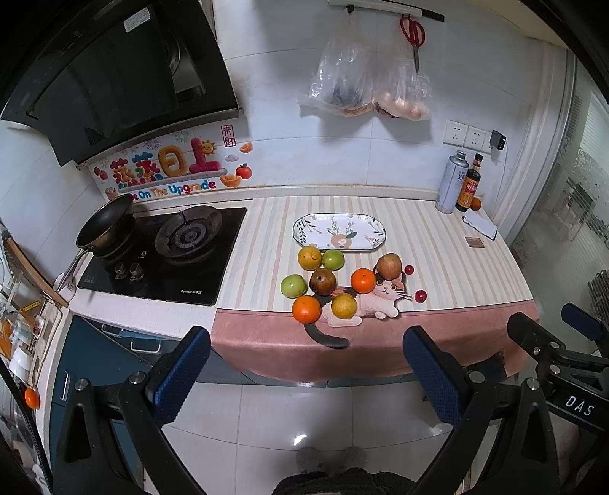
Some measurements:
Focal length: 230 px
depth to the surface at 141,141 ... 57.6 cm.
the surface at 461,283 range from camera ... 56.7 cm.
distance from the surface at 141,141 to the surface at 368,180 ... 83.4 cm.
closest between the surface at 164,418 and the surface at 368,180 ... The surface at 164,418.
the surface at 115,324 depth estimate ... 53.0 cm.
